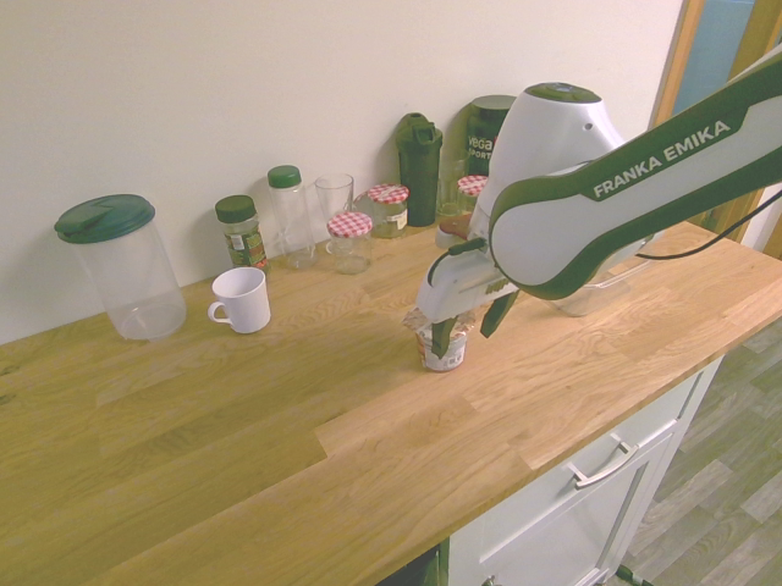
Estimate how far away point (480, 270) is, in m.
0.528
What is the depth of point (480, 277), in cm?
54.5
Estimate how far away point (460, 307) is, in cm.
55.6
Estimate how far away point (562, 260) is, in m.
0.357
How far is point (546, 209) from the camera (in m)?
0.355
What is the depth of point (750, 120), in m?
0.264
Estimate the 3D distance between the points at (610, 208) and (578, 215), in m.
0.022
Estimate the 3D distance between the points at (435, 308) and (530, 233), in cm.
18.5
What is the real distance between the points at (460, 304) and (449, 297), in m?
0.032
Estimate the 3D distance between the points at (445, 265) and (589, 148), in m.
0.175
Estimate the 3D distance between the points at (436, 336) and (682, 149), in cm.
38.2
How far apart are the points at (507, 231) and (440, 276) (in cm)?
14.4
